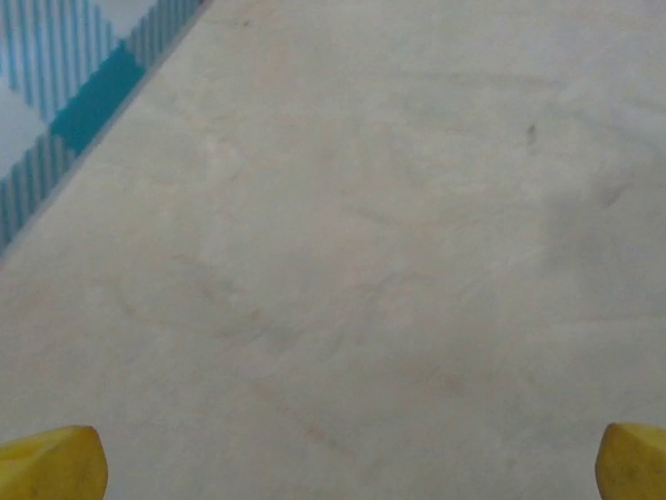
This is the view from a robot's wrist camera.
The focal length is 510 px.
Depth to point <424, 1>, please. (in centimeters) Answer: About 27.3 centimeters.
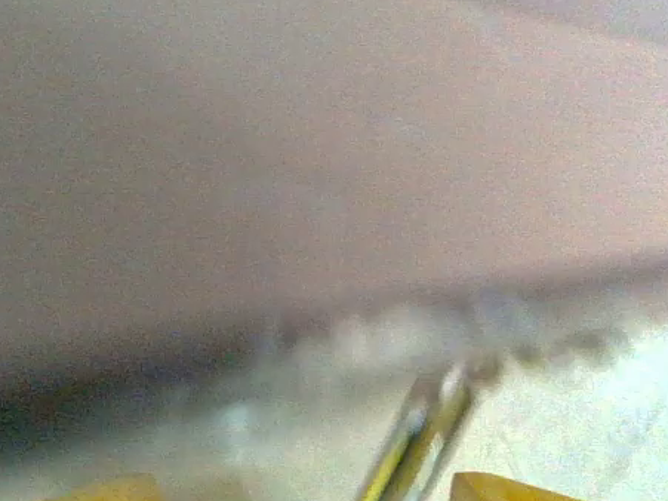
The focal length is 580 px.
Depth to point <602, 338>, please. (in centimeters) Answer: About 17.3 centimeters.
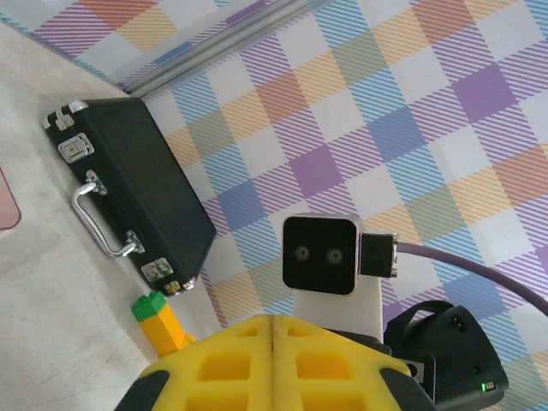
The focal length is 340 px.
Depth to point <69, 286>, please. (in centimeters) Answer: About 36.8 centimeters.
